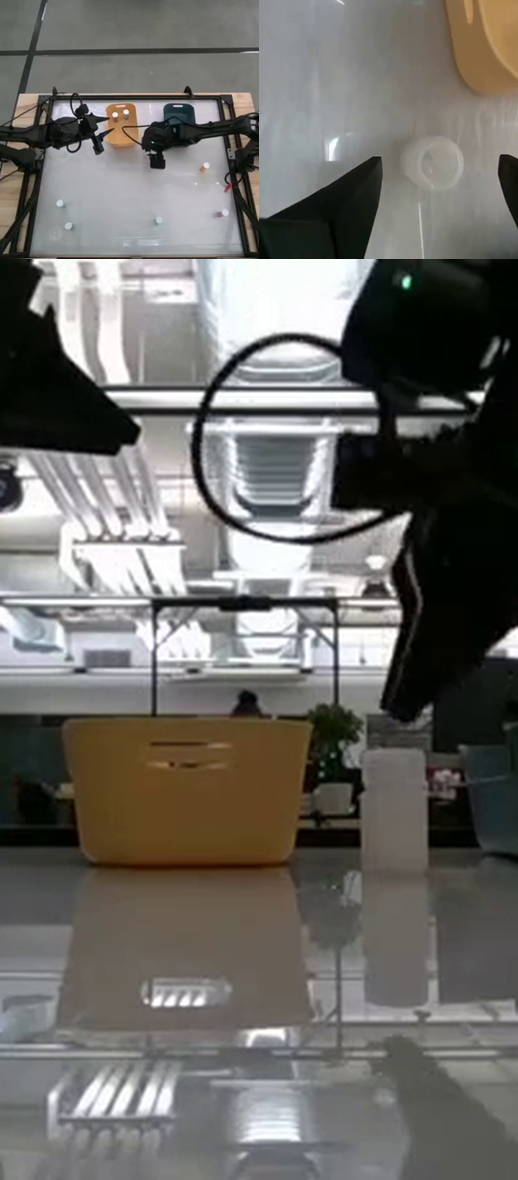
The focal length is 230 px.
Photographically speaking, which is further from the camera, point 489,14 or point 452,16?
point 489,14

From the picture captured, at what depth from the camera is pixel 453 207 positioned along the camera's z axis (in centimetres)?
18.2

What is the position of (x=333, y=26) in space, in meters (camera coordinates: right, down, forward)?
(-0.043, -0.081, 0.193)

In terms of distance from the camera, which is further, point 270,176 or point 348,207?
point 270,176

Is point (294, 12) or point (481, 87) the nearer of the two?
point (481, 87)

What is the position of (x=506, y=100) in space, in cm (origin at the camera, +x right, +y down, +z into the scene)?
(10.3, -2.6, 19.3)

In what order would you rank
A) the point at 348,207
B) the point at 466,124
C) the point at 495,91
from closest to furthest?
the point at 348,207
the point at 495,91
the point at 466,124

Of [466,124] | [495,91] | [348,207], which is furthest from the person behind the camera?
[466,124]

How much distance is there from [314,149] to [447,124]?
4.12 inches

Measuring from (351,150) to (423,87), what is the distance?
0.07 meters

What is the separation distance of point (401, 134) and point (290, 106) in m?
0.08

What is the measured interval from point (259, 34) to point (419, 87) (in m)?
0.13

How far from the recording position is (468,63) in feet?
0.52

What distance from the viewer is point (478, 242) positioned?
0.18 meters

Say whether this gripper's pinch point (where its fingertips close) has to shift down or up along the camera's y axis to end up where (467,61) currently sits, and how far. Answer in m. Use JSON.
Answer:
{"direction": "up", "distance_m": 0.066}

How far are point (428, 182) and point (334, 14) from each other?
0.15 meters

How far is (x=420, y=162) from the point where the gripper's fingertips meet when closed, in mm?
78

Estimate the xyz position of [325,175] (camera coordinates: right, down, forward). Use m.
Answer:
(-0.045, 0.034, 0.181)

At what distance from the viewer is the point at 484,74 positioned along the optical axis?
0.14 m

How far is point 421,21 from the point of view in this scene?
19.7 centimetres

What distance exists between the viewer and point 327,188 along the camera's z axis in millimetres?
78

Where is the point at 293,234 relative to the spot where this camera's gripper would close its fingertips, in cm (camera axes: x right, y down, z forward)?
(-4.4, 0.1, -6.0)

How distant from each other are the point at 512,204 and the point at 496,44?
158 mm

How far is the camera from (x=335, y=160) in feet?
0.60

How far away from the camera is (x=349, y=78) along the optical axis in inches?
7.46

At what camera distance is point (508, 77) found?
12.1 centimetres

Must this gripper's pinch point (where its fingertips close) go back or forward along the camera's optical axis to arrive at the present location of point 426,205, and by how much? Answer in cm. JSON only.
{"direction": "forward", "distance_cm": 7.5}
